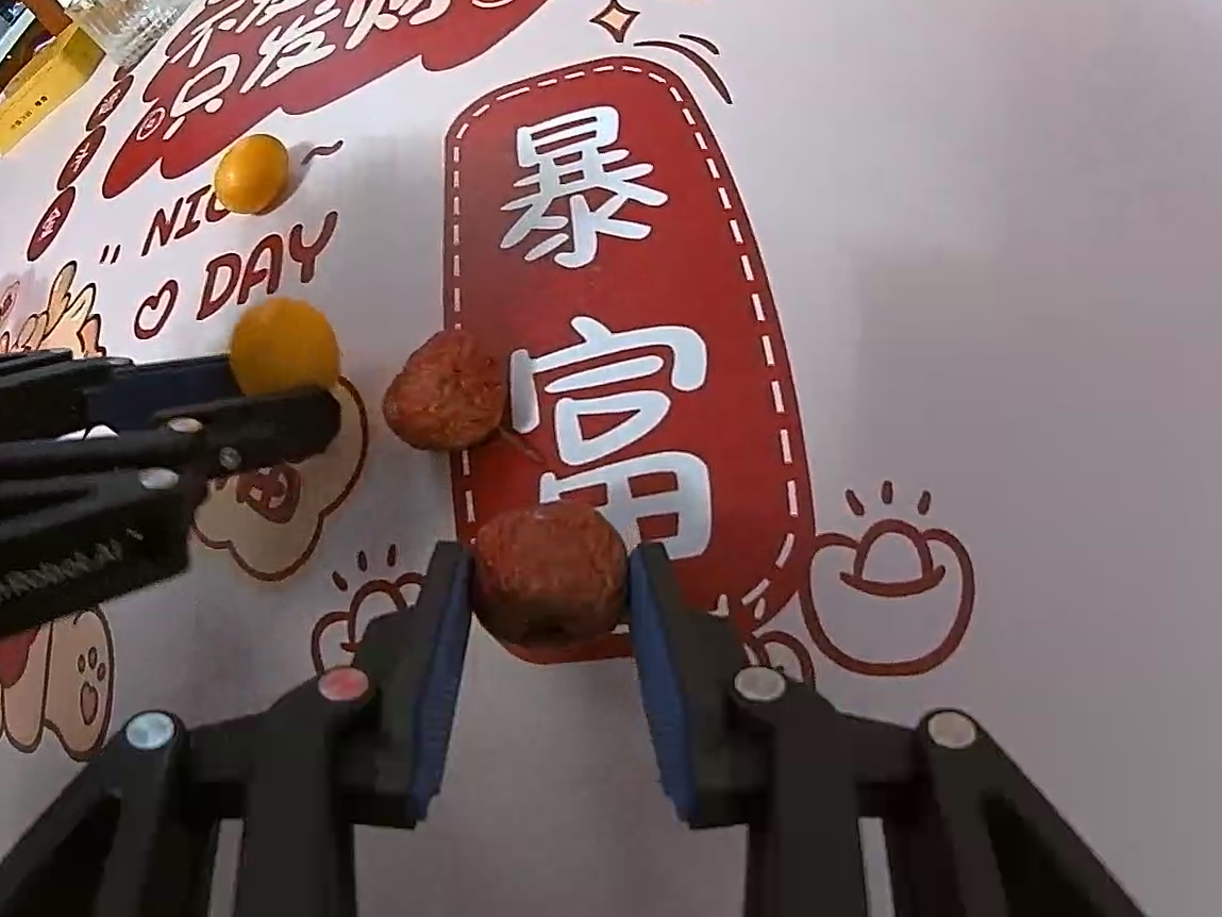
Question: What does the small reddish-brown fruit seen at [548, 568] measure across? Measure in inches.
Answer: 1.1 inches

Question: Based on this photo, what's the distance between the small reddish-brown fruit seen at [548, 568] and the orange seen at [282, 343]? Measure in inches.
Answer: 3.9 inches

